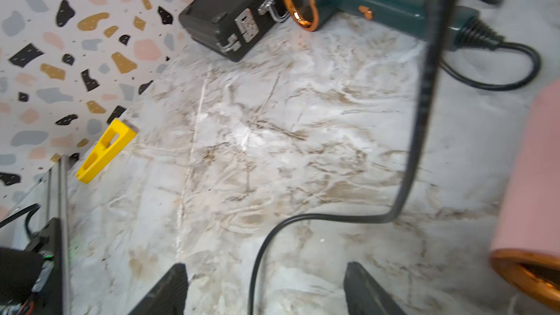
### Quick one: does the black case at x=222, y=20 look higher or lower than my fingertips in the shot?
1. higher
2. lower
1.

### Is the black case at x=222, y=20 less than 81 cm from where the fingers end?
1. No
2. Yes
2.

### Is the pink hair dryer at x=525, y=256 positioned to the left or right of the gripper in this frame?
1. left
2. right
2.

